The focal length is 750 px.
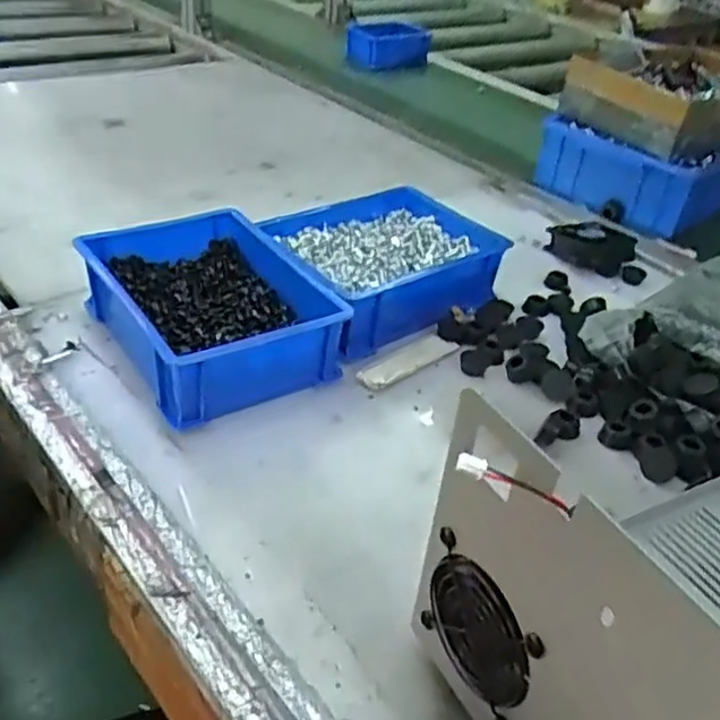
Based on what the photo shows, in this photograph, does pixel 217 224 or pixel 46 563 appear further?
pixel 46 563

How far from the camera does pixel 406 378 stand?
0.594 metres

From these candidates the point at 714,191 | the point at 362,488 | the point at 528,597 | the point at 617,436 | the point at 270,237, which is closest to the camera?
the point at 528,597

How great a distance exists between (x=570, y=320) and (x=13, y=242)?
529 millimetres

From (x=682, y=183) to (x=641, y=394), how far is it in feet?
1.133

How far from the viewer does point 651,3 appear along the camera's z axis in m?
2.248

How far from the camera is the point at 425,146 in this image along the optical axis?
1058mm

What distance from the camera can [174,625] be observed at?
15.67 inches

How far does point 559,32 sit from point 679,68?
3.635ft

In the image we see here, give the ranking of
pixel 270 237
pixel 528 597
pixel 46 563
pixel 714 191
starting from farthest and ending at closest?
pixel 46 563 → pixel 714 191 → pixel 270 237 → pixel 528 597

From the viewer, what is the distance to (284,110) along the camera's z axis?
41.27 inches

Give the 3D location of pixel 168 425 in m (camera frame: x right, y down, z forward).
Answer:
(-0.133, 0.045, 0.520)

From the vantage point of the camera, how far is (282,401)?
0.563 m

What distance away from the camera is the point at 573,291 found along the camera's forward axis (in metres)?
0.743

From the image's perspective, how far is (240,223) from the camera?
655mm

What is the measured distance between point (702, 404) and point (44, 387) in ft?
1.596

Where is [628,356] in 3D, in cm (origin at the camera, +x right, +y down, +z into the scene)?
(21.4, -0.3, 59.9)

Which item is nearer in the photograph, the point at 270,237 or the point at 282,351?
the point at 282,351

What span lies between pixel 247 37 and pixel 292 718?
135.4 cm

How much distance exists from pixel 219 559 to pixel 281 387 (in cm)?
15.5

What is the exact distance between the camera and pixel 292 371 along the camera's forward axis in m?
0.551

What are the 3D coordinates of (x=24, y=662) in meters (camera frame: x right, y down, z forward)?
(-0.573, 0.517, 1.284)

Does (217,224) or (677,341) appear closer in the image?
(677,341)
